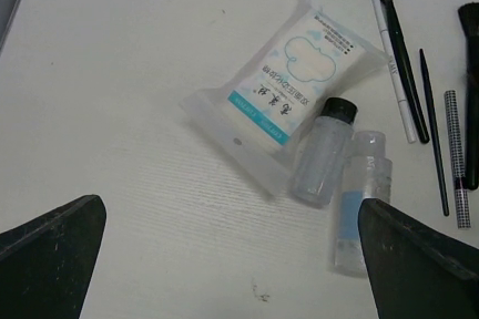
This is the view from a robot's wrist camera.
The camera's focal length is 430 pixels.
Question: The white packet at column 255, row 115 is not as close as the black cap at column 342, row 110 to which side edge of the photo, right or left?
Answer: right

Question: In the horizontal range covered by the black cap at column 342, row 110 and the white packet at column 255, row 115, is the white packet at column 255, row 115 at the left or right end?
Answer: left

